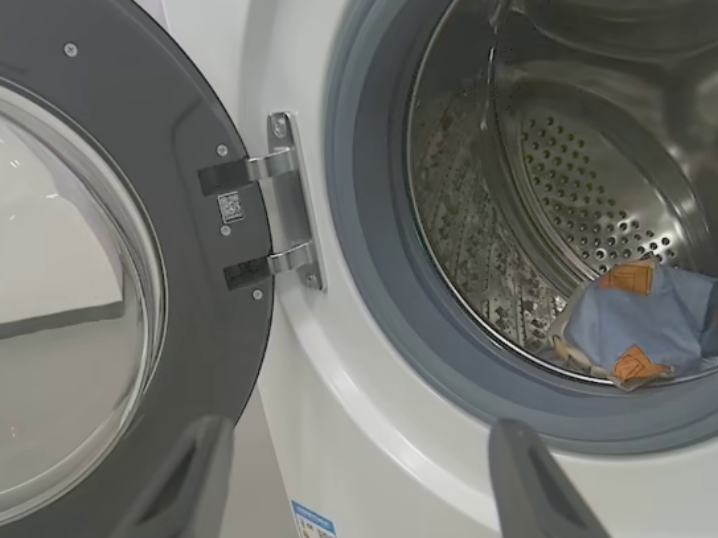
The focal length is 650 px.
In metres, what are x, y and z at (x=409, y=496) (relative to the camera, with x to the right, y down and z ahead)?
(0.041, 0.188, 0.517)

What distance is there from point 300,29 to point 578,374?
313 mm

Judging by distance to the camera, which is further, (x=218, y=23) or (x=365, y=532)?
(x=365, y=532)

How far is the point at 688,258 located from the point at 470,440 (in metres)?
0.30

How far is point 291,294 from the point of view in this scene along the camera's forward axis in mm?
536

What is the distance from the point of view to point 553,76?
635 millimetres

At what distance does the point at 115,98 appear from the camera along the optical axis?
41.2cm

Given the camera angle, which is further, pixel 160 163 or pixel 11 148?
pixel 160 163

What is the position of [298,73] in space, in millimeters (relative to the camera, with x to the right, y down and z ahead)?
(-43, -134, 457)

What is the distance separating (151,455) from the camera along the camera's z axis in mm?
469

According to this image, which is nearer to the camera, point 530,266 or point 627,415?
point 627,415

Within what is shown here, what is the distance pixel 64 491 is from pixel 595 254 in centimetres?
53.2

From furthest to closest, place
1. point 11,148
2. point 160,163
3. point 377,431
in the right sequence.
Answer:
point 377,431
point 160,163
point 11,148

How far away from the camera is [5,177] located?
375mm

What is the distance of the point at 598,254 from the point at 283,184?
349 millimetres

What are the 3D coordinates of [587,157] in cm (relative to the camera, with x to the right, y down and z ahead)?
(22.2, -10.7, 64.5)

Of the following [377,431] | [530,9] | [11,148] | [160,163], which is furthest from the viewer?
[530,9]

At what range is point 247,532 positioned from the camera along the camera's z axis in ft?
2.56

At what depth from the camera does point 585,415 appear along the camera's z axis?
411 millimetres

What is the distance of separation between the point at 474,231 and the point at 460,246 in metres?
0.02

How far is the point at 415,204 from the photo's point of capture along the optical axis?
526 mm

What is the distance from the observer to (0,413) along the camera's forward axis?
0.41 metres

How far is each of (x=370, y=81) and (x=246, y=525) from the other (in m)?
0.59
